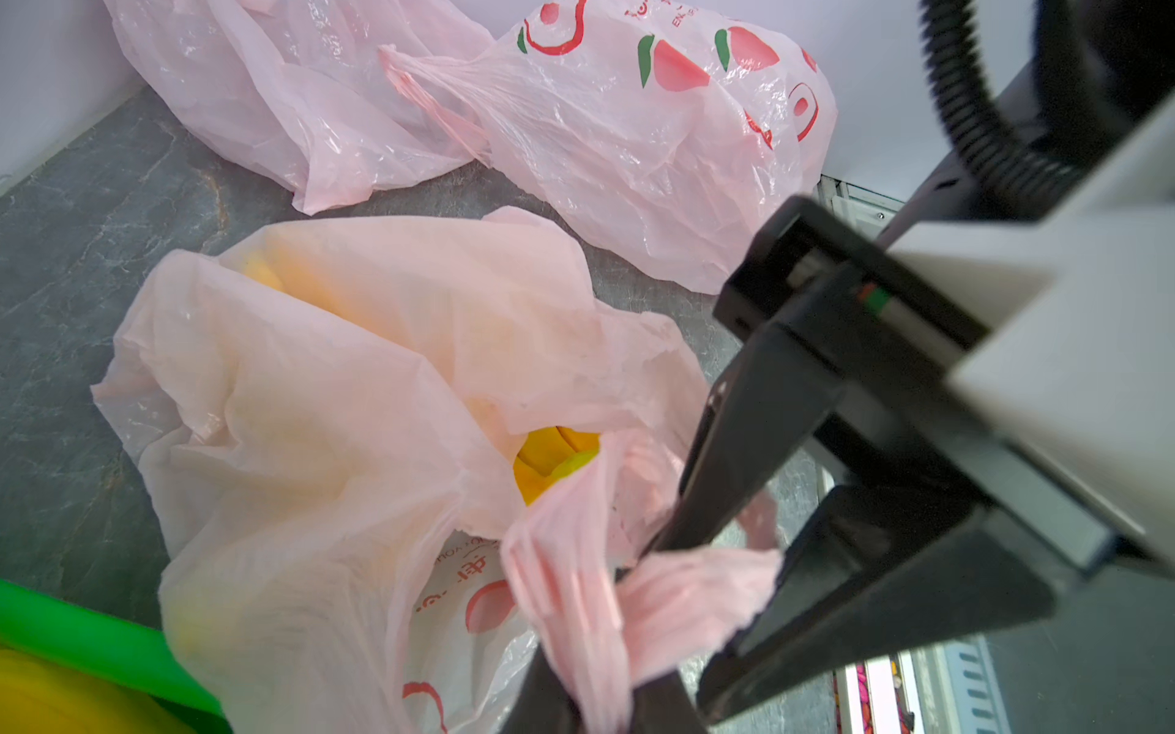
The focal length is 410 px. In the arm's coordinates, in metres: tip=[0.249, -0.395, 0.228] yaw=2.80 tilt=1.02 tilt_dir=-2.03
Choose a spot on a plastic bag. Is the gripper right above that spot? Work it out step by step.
Plastic bag: pixel (655, 113)
Going straight down, the gripper lands at: (593, 594)
Offset right in the picture ~ 0.066 m
Offset up in the picture ~ 0.331 m
Picture right, in the arm's axes = (cos(yaw), sin(yaw)) = (cos(2.80), sin(2.80)) = (-0.942, 0.335)
Picture up, in the arm's axes = (-sin(yaw), cos(yaw)) = (-0.335, -0.942)
Move = offset right * picture right + offset up * picture up = 0.066 * (-0.942, 0.335) + 0.331 * (-0.335, -0.942) = (-0.173, -0.290) m
Target = tip + move = (0.249, -0.395) + (-0.173, -0.290) = (0.076, -0.685) m
Distance to move = sqrt((-0.173)**2 + (-0.290)**2) = 0.338 m
Lined up (within 0.02 m)? 0.338 >= 0.02, so no
